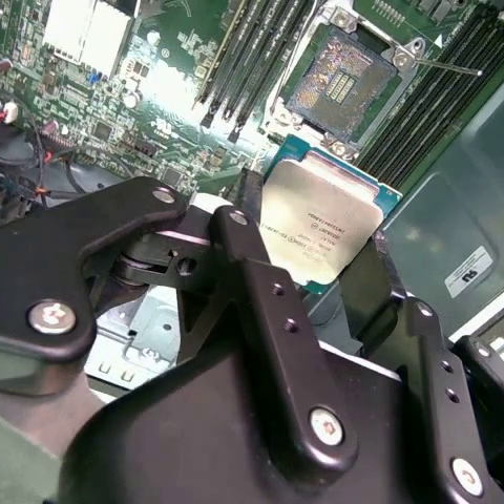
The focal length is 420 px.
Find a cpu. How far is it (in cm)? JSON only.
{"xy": [321, 218], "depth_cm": 14.4}
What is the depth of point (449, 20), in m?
0.255
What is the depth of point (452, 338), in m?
0.202
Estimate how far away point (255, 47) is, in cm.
26.6
